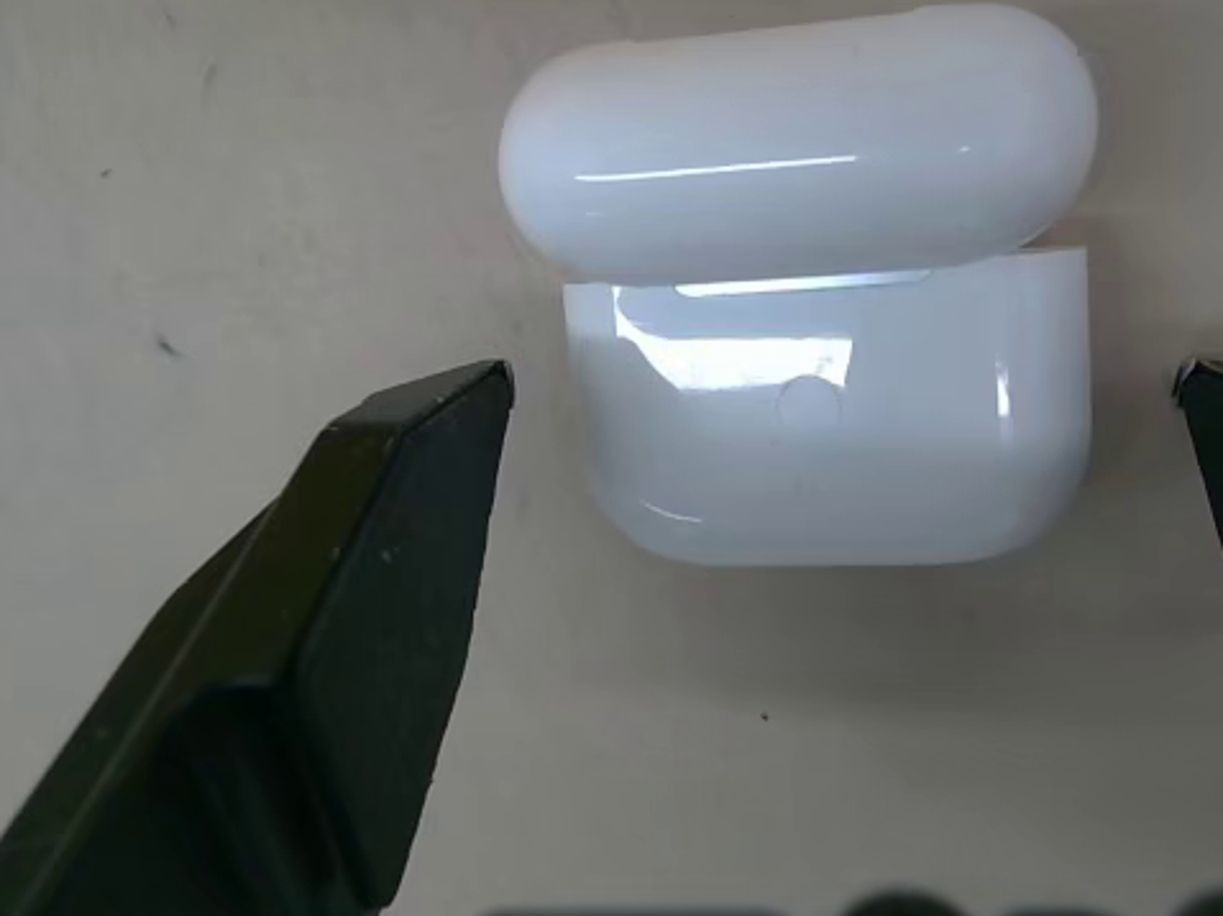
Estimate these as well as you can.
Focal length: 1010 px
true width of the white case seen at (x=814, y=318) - 48 millimeters
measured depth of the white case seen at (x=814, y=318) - 91 millimeters
